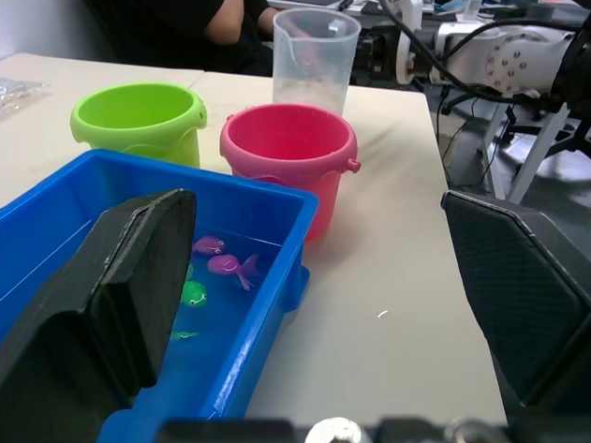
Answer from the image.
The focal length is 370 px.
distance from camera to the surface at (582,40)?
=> 280 mm.
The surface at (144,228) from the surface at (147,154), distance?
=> 255 mm.
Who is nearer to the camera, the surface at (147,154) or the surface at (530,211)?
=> The surface at (530,211).
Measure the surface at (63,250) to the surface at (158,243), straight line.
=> 250 mm.
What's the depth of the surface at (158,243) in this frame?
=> 68 mm.
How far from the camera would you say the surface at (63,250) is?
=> 271 mm.
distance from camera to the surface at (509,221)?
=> 70 mm.
